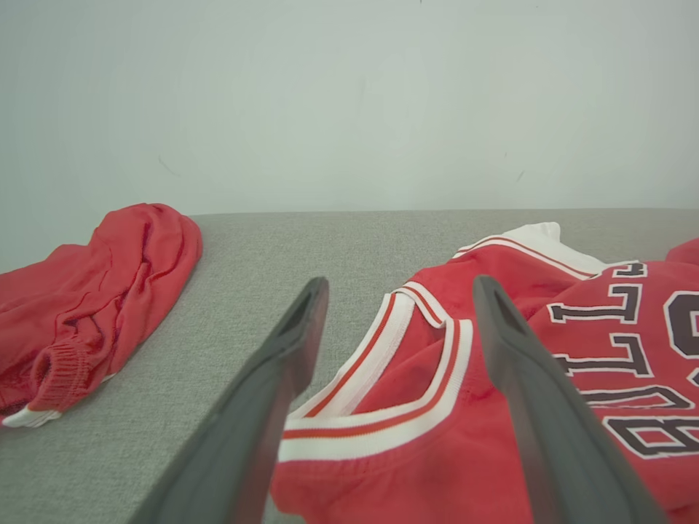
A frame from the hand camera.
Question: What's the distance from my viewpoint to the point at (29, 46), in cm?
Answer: Around 54.4 cm.

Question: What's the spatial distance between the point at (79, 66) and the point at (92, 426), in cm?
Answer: About 56.4 cm.

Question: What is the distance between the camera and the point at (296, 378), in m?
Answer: Somewhere near 0.085 m.

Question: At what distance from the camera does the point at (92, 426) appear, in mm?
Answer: Roughly 211 mm from the viewpoint.

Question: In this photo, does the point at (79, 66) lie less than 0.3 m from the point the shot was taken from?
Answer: no

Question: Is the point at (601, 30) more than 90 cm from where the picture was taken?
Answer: no

